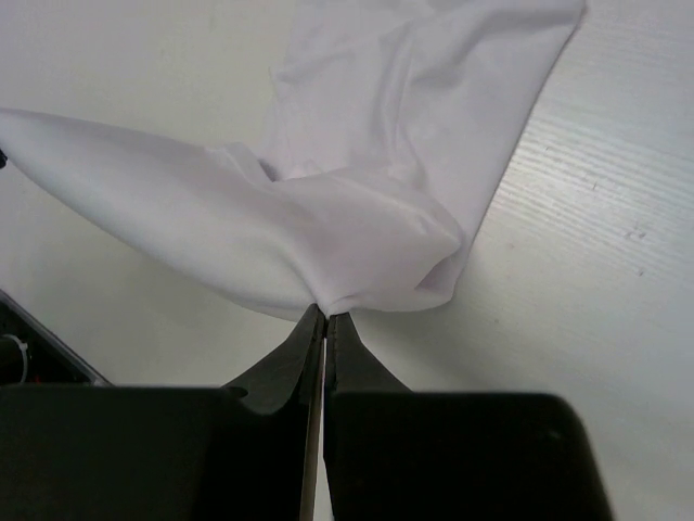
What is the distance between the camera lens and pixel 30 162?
0.19 metres

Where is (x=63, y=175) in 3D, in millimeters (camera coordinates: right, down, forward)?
(-122, -39, 181)

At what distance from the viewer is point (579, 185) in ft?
0.89

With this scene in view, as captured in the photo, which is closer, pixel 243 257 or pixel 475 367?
pixel 243 257

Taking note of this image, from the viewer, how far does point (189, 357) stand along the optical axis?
0.41m

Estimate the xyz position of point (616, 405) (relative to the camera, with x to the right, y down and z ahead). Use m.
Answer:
(0.169, 0.087, 0.264)

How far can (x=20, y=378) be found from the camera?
1.593ft

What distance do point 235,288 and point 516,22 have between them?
266 mm

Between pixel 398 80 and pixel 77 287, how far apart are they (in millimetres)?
417

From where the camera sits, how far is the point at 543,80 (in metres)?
0.28

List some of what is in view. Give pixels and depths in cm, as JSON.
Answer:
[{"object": "cloth", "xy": [347, 299], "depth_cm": 13.7}]

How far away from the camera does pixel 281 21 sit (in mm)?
362

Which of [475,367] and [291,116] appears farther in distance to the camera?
[291,116]

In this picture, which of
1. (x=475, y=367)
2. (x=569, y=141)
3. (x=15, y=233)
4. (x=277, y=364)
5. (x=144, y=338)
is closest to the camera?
(x=277, y=364)

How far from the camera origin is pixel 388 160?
0.32m

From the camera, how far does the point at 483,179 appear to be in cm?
29.5

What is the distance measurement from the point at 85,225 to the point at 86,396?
52.4 cm

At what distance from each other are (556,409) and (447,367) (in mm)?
287
